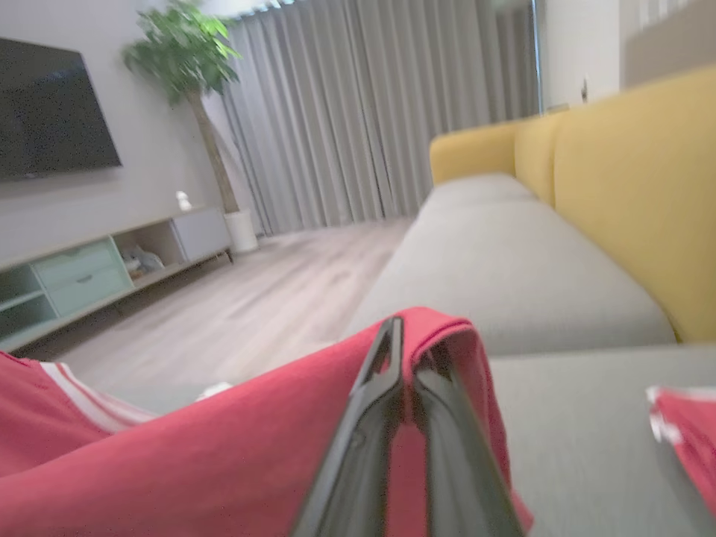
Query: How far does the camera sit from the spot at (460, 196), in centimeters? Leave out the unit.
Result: 186.5
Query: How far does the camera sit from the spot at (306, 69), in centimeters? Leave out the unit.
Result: 360.4
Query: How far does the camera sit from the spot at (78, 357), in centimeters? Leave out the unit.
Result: 187.6
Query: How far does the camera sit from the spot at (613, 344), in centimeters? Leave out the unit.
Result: 50.4
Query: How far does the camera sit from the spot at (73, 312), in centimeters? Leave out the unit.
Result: 199.1
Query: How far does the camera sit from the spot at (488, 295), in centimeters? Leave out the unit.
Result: 63.5
